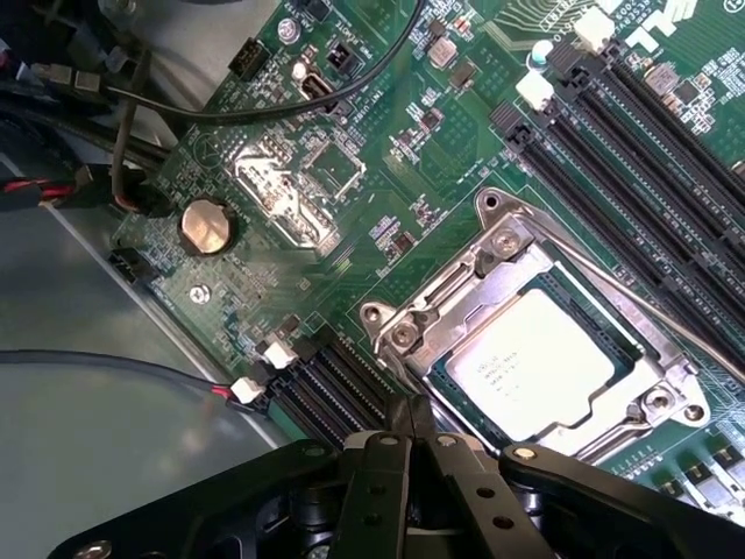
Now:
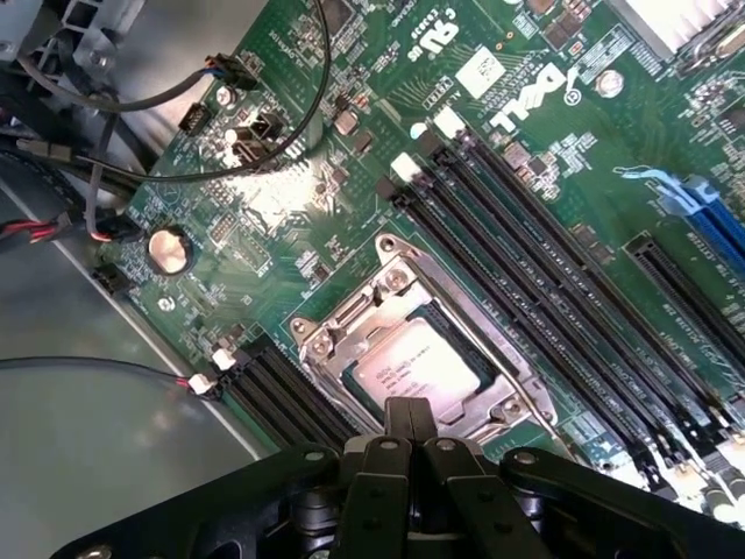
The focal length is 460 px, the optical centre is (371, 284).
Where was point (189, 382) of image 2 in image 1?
[231, 388]
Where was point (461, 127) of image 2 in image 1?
[608, 36]
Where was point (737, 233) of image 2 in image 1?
out of view
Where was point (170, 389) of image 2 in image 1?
[204, 400]
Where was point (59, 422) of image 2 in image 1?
[71, 435]
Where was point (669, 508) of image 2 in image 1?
on the gripper
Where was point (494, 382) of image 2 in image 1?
[632, 370]
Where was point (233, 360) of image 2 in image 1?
[292, 356]
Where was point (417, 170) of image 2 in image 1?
[549, 92]
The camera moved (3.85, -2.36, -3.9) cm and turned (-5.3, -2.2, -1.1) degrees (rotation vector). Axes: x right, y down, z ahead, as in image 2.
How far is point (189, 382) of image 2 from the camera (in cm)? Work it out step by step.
Same point in image 1: (231, 388)
Lens distortion: small
Without the rotation = (231, 388) rotated by (5.3, 2.2, 1.1) degrees = (251, 341)
Parallax in x = 251 - 189 = 62 px
Pixels from centre = 251 - 371 = -120 px
Depth = (focal length * move right - pixels from centre * move ahead) / parallax = (460 * 3.85 - (-120) * (-3.9)) / 62 = (1771 - 468) / 62 = 1303 / 62 = 21.0 cm
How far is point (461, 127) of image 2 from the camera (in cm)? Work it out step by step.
Same point in image 1: (608, 36)
Lens distortion: small
Without the rotation = (608, 36) rotated by (5.3, 2.2, 1.1) degrees = (651, -23)
Parallax in x = 651 - 461 = 190 px
Pixels from centre = 651 - 371 = 280 px
Depth = (focal length * move right - pixels from centre * move ahead) / parallax = (460 * 3.85 - 280 * (-3.9)) / 190 = (1771 - (-1092)) / 190 = 2863 / 190 = 15.1 cm
